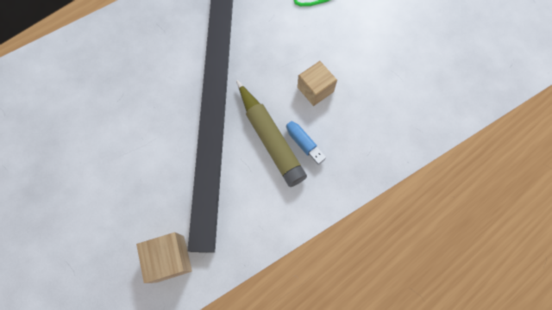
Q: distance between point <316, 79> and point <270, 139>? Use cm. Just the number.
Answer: 6.2
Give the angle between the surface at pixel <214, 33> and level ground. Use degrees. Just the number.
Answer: 0
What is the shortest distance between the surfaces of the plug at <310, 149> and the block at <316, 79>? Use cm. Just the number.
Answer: 2.4
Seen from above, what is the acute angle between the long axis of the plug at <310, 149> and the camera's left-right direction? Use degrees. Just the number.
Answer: 51
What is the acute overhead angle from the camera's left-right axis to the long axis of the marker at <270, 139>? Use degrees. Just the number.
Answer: 60
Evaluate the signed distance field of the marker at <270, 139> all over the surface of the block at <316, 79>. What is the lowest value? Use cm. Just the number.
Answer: 3.5
